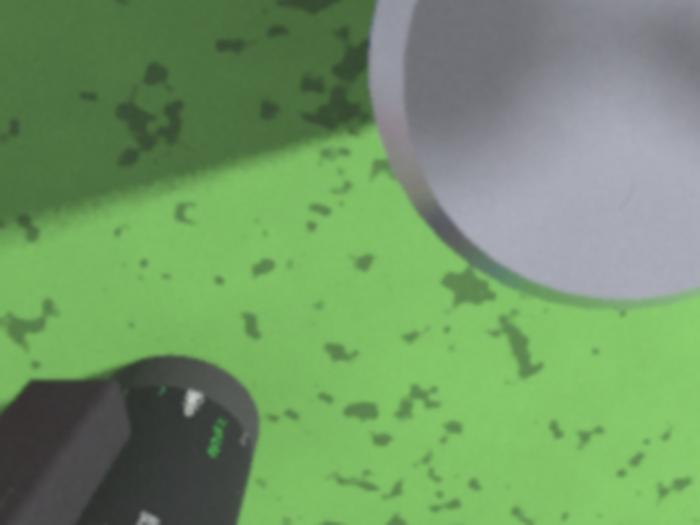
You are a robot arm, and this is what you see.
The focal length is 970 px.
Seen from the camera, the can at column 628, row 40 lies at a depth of 10.9 cm.
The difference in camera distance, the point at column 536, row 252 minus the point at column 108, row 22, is -11.6 cm.
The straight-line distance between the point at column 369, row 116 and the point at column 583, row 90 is 13.4 cm.
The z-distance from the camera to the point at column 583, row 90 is 11.2 cm.
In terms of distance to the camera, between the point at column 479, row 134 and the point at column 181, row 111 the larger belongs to the point at column 181, row 111.
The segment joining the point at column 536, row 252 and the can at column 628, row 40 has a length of 2.9 cm.
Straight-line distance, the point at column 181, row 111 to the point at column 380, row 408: 9.9 cm.
